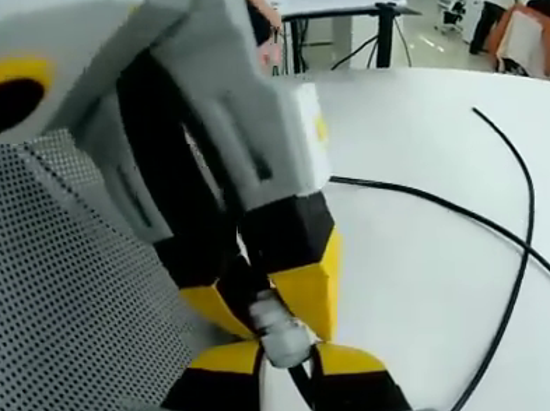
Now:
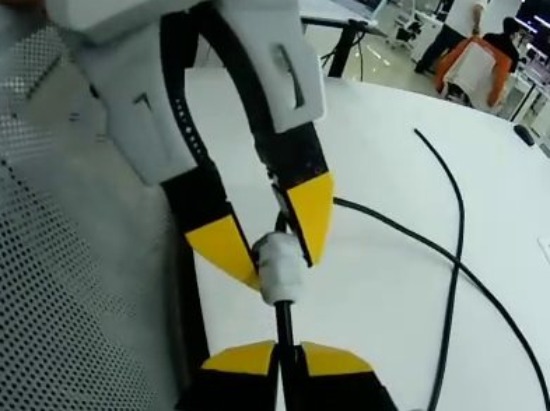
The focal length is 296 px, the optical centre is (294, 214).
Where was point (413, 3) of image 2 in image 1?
out of view
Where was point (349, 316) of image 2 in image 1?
[409, 320]
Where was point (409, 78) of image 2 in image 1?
[466, 62]
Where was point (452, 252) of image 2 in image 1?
[522, 236]
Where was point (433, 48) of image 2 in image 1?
[481, 25]
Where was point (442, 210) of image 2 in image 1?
[510, 193]
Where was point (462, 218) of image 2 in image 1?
[532, 199]
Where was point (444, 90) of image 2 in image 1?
[500, 66]
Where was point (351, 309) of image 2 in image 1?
[413, 312]
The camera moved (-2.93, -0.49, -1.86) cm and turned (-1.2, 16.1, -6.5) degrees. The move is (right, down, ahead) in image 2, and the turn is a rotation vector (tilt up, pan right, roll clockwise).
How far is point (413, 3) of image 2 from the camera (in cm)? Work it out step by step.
Match in image 1: out of view, so can't triangulate
Depth ≈ 404.9 cm
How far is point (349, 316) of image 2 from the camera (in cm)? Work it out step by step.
Match in image 1: (409, 320)
Lens distortion: too large to triangulate
Depth ≈ 24.9 cm
